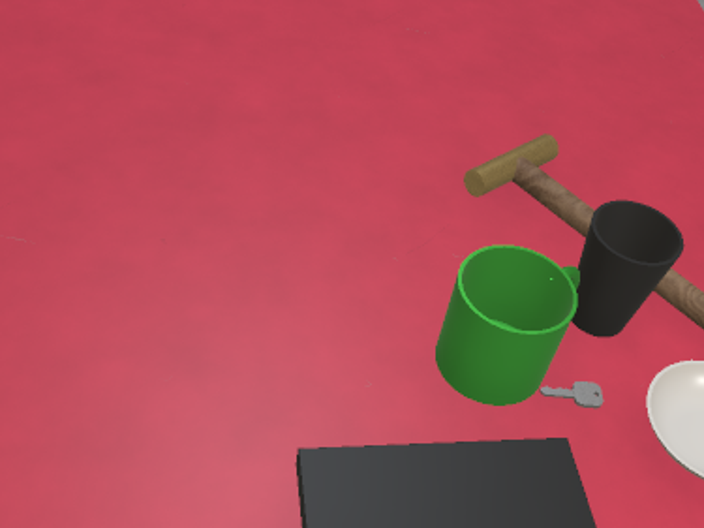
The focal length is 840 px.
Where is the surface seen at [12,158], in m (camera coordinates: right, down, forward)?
(-0.294, -0.088, 0.769)

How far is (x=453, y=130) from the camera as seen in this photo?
886 millimetres

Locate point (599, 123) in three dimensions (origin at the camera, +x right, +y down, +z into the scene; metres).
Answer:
(0.271, -0.151, 0.933)

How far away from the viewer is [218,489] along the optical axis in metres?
0.56

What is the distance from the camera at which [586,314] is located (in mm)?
689

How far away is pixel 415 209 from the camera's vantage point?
2.590ft

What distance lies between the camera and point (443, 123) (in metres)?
0.89

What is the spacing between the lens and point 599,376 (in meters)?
0.67

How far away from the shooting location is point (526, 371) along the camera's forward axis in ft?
2.00

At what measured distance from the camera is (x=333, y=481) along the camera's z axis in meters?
0.55

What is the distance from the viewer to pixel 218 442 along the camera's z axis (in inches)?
22.94
